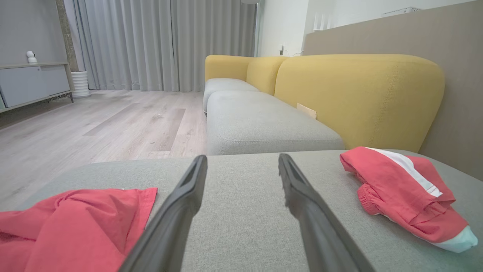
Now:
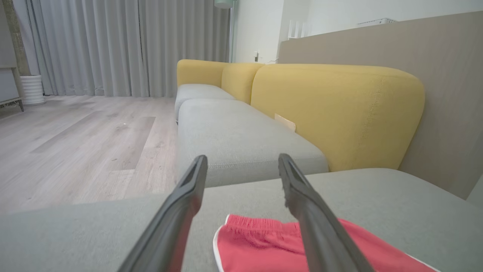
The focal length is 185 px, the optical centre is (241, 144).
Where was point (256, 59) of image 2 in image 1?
[281, 52]
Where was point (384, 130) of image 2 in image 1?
[400, 114]
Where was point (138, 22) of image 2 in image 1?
[170, 21]
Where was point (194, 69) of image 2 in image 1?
[221, 64]
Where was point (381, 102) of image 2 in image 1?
[397, 87]
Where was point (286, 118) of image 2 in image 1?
[308, 106]
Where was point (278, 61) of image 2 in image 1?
[303, 53]
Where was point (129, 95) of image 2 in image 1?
[162, 89]
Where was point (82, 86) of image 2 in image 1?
[121, 81]
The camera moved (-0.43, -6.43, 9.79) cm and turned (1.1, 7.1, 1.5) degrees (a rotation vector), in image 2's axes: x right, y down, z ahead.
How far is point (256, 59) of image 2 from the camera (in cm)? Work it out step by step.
In image 1: (281, 52)
Lens distortion: small
Corrected for the turn = (281, 52) rotated by (-1.1, -7.1, -1.5) degrees = (255, 57)
Shift in y = 57 - 59 = -2 px, too small to triangulate
Estimated depth: about 226.0 cm
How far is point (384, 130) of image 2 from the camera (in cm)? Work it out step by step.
In image 1: (400, 114)
Lens distortion: too large to triangulate
Estimated depth: about 65.3 cm
